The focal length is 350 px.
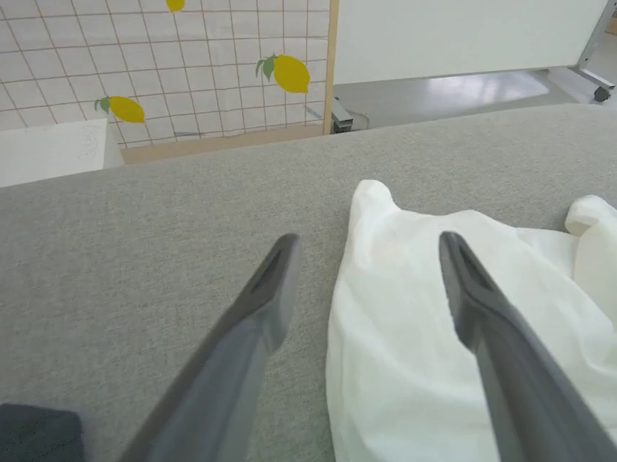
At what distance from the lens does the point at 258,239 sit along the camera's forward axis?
9.36 inches

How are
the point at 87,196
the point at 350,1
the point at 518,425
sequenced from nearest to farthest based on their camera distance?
the point at 518,425
the point at 87,196
the point at 350,1

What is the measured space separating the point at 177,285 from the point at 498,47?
4.253 ft

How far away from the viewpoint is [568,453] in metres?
0.050

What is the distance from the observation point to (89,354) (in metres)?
0.185

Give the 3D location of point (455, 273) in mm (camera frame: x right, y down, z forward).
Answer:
(39, 11, 91)

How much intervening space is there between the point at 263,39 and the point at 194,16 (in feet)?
0.426

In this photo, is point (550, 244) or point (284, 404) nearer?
point (284, 404)

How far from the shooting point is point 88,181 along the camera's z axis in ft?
0.930

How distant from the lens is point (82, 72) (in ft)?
2.143

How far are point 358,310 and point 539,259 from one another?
131 mm

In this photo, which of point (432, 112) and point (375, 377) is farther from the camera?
point (432, 112)

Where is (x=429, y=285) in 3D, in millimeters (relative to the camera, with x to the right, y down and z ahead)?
(68, 31, 192)

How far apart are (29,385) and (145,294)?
0.062 metres

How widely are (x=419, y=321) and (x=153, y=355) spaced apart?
0.440 ft

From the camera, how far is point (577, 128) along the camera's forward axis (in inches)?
14.97

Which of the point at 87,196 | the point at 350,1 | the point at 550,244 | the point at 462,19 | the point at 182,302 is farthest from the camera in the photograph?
the point at 462,19

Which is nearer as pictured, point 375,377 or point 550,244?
point 375,377

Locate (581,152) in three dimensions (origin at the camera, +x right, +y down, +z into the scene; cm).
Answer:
(29.2, -8.5, 33.6)

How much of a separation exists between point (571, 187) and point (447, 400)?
252 mm

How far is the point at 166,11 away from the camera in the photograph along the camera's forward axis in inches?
24.39

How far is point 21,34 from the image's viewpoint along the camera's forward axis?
0.586m

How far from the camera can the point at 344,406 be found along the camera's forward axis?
15.8 centimetres
